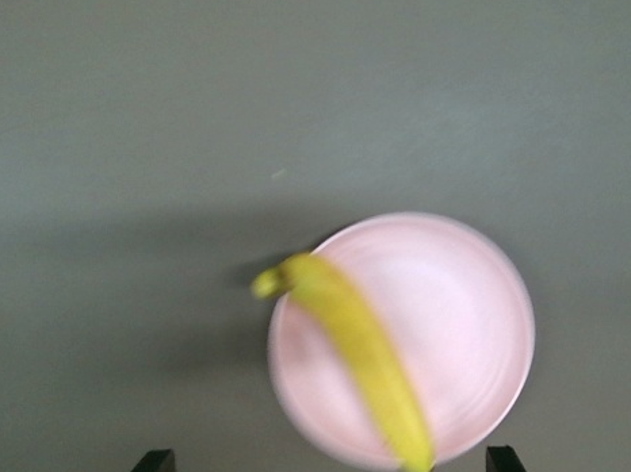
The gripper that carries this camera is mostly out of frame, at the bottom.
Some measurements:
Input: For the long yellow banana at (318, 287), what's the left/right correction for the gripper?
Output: 2.2 centimeters to the left
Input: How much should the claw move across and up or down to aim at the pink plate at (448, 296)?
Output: 7.8 centimeters to the right; 0.7 centimeters up
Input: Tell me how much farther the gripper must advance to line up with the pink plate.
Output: Approximately 24.7 centimeters
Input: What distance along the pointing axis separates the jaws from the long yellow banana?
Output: Approximately 23.0 centimeters
